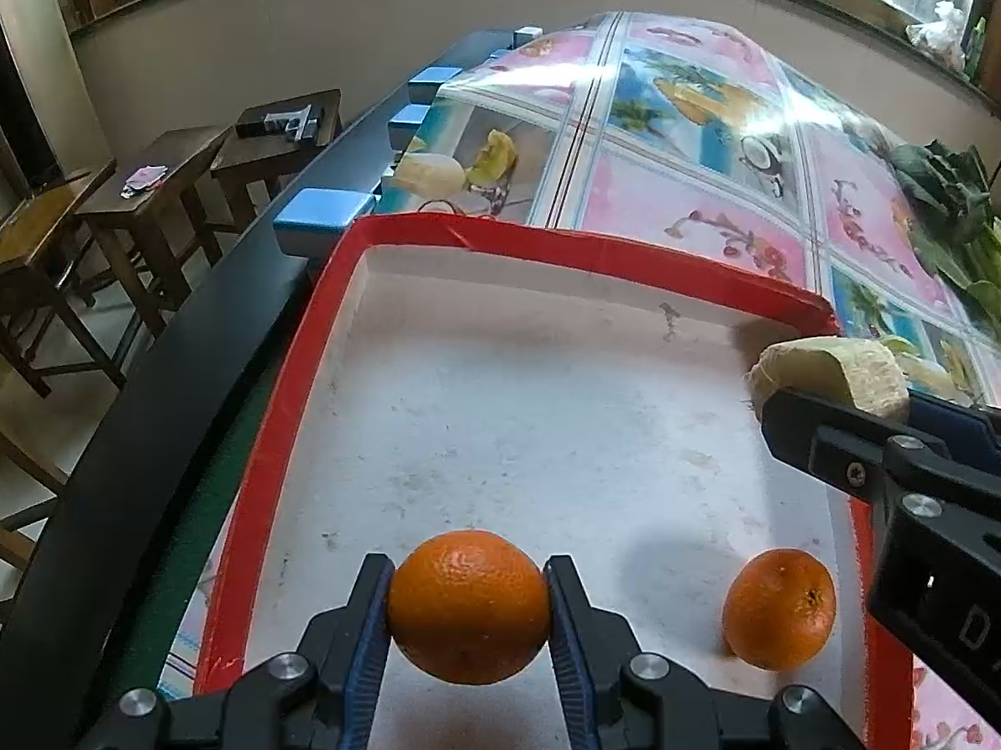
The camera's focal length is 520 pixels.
Prompt: Does the orange at (x=467, y=607) stretch wider than 0.01 meters? Answer yes or no.
Response: yes

Prompt: Can you tell how far the red-rimmed white tray is from the camera? Tell me briefly.
Response: Around 0.171 meters.

Prompt: Work out how far the orange at (x=467, y=607) is from the camera's viewpoint. Tell me briefly.
Response: Looks like 0.090 meters.

